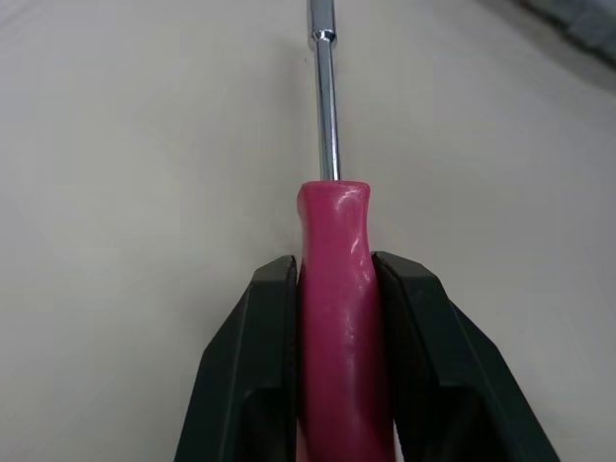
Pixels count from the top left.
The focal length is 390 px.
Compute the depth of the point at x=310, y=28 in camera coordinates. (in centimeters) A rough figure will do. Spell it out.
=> eleven centimetres
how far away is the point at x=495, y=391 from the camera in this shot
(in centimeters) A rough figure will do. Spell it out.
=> six centimetres
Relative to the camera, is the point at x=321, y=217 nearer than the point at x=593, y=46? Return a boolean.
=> true
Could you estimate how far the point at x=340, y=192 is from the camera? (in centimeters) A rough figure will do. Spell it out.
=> nine centimetres
